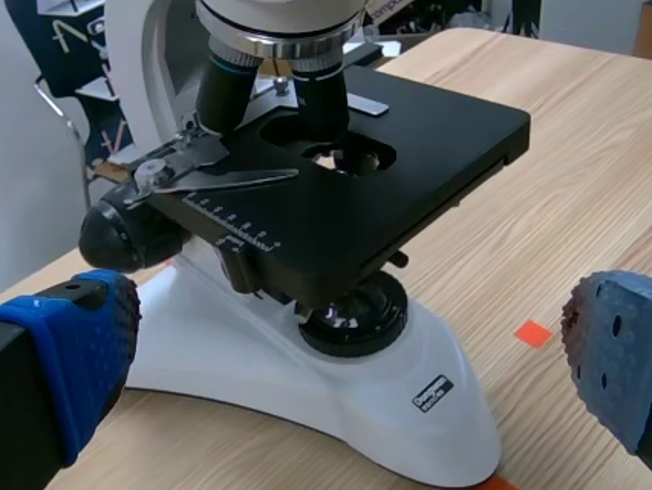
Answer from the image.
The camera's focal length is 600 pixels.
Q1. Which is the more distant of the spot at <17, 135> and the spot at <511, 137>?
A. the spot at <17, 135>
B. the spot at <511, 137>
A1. A

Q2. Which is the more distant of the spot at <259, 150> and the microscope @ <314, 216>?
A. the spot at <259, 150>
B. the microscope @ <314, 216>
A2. A

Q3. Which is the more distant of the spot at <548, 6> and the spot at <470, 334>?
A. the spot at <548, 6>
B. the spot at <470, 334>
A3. A

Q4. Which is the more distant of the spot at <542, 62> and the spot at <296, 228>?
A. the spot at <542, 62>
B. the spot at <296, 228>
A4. A

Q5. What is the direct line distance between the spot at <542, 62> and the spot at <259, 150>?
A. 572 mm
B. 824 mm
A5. A

